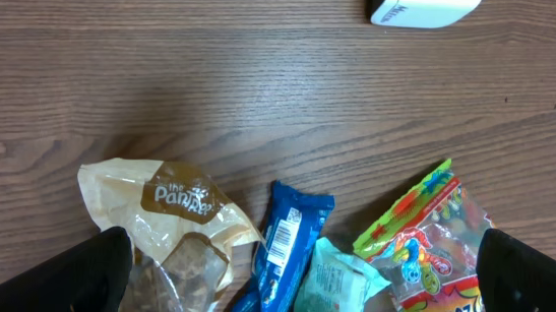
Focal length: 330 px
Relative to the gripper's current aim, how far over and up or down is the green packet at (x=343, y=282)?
0.037 m right and 0.171 m down to line up with the green packet at (x=343, y=282).

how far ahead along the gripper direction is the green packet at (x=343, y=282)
0.127 m along the approach axis.

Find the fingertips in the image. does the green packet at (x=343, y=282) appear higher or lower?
The green packet at (x=343, y=282) is lower in the image.

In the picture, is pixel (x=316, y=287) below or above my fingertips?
In the picture, pixel (x=316, y=287) is below the fingertips.

